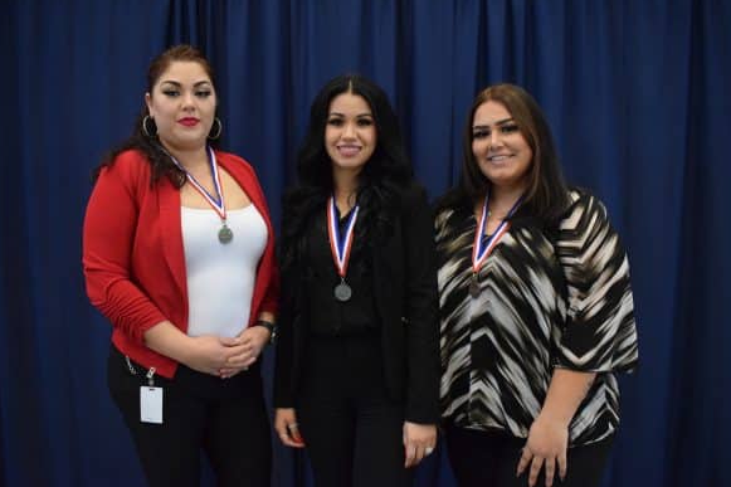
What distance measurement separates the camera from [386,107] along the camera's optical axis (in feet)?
5.28

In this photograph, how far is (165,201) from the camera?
1.51 metres

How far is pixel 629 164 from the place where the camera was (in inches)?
92.2

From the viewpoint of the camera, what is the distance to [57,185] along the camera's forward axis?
8.16 ft

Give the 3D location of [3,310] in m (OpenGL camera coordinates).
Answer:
(-1.64, -0.30, -2.53)

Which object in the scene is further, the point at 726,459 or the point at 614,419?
the point at 726,459

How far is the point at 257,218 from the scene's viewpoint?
5.37 ft

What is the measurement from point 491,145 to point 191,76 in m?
0.87

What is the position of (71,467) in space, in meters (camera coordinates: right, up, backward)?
(-1.34, -1.02, -2.54)

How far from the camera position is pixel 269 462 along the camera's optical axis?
5.58ft

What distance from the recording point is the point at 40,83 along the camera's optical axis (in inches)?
98.0

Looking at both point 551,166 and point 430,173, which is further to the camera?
point 430,173

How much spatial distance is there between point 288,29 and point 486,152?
1204 mm

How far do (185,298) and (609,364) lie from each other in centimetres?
114

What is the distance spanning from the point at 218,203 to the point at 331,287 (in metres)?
0.40

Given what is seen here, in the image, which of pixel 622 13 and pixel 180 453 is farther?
pixel 622 13

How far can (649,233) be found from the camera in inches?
92.2

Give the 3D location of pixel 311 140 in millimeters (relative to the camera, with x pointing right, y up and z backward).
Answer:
(-161, 307, -1671)

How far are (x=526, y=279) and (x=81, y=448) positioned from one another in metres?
2.16

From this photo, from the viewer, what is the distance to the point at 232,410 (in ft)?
5.31

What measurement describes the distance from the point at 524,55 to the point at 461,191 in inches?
34.9
